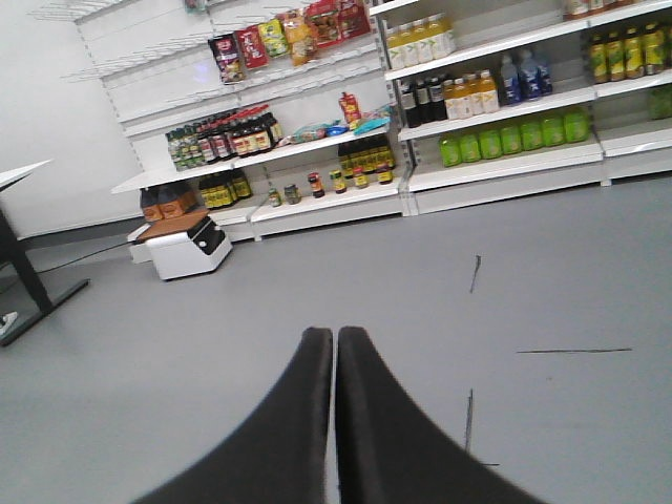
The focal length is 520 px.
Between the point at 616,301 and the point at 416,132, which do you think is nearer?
the point at 616,301

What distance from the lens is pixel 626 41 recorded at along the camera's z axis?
7.234ft

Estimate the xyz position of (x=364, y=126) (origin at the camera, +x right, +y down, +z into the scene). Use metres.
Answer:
(0.163, -0.565, 2.618)

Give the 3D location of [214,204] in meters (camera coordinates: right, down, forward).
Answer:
(-0.737, -0.213, 3.254)

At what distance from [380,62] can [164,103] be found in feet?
4.549

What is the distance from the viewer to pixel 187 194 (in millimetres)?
3377

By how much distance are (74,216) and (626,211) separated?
3.652m

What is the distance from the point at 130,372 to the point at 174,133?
1.567 metres

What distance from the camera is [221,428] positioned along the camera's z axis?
158.7cm

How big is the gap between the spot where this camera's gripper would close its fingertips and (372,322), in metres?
1.786

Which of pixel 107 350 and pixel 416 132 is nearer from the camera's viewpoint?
pixel 107 350

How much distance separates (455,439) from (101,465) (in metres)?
1.066

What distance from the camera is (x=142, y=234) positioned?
2.910 metres

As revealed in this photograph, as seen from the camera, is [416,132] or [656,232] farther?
[416,132]

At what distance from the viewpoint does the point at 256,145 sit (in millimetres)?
2859

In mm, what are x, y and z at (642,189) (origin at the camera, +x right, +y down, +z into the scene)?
(1315, -208, 2218)

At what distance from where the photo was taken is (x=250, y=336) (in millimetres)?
2045

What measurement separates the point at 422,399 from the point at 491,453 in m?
0.264

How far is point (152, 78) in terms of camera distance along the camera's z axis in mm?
3184

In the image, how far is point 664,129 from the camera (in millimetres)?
2327

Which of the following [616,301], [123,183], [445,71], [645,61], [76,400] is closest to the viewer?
[616,301]

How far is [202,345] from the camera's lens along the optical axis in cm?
208.9

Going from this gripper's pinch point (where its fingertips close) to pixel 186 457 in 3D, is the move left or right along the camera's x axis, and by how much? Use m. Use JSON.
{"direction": "left", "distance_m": 0.423}

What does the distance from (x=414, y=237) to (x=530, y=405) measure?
47.35 inches

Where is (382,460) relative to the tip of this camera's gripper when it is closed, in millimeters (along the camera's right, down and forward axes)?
(6, -1, -53)

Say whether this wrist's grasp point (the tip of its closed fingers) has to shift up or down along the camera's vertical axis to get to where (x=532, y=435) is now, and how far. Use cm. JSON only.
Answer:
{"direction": "down", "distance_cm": 43.6}

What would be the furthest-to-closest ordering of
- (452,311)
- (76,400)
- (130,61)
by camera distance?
(130,61)
(76,400)
(452,311)
